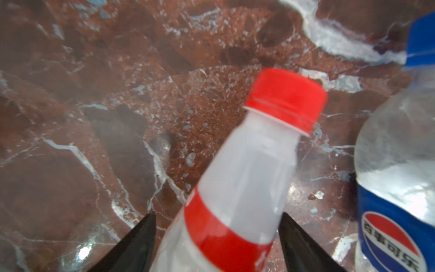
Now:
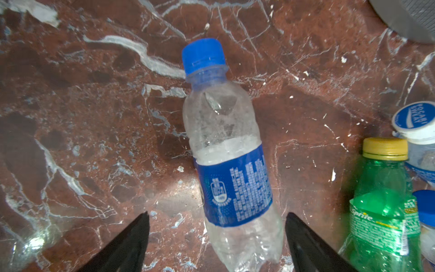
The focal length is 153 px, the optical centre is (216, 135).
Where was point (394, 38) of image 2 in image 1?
out of view
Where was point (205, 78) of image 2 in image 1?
out of view
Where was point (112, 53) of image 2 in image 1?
[260, 15]
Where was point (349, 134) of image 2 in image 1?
out of view
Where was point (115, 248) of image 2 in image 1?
on the gripper
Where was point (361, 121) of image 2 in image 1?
out of view
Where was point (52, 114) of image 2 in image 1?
[166, 110]
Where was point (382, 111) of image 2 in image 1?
out of view
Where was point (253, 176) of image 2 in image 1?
out of view
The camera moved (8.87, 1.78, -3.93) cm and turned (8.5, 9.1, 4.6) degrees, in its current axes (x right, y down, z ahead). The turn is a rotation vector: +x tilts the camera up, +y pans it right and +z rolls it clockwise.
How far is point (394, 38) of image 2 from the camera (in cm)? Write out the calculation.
In image 1: out of view, so can't triangulate
Depth by eye ≈ 15.7 cm
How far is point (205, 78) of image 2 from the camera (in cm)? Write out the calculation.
In image 1: out of view, so can't triangulate
Depth by eye ≈ 10.3 cm
